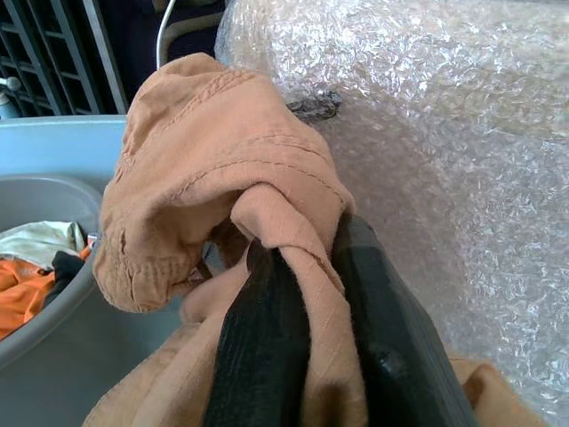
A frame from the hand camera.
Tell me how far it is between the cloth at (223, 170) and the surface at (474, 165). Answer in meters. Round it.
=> about 0.15 m
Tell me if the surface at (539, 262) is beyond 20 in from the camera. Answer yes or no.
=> no
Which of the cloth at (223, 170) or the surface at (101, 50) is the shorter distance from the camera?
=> the cloth at (223, 170)
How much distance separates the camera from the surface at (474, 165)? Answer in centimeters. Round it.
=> about 18 cm
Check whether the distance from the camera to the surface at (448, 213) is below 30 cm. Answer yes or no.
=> yes
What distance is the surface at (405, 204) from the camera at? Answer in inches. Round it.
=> about 8 in
